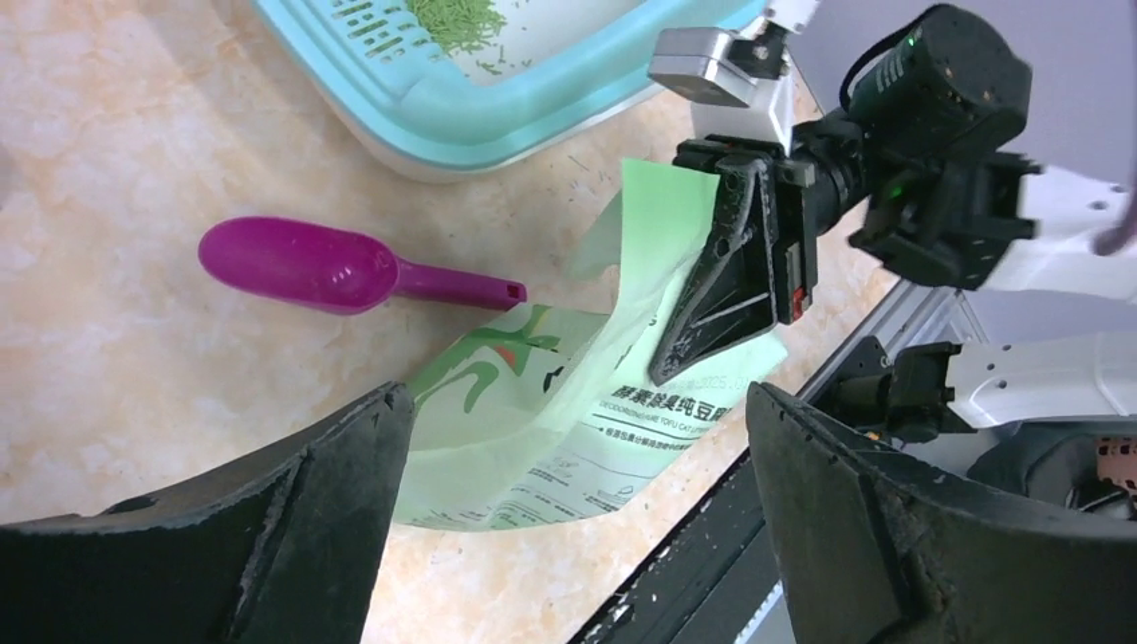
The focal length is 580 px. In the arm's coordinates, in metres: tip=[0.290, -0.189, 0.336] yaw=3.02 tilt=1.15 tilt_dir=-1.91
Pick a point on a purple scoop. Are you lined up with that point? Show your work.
Purple scoop: pixel (302, 263)
Going straight down, the gripper lands at: (438, 427)
Error right in the image ≈ -0.075 m
Error up in the image ≈ 0.116 m
Image right, in the arm's axes = (cos(yaw), sin(yaw)) = (cos(3.02), sin(3.02)) = (-0.993, 0.121)
Image up, in the arm's axes = (-sin(yaw), cos(yaw)) = (-0.121, -0.993)
Move = error right × image right + error up × image up = -0.075 × (-0.993, 0.121) + 0.116 × (-0.121, -0.993) = (0.060, -0.124) m
Goal = tip + move = (0.290, -0.189) + (0.060, -0.124) = (0.350, -0.313) m
Length of the move = √(0.060² + (-0.124)²) = 0.138 m
Lined up (within 0.02 m)? 0.138 ≥ 0.02, so no
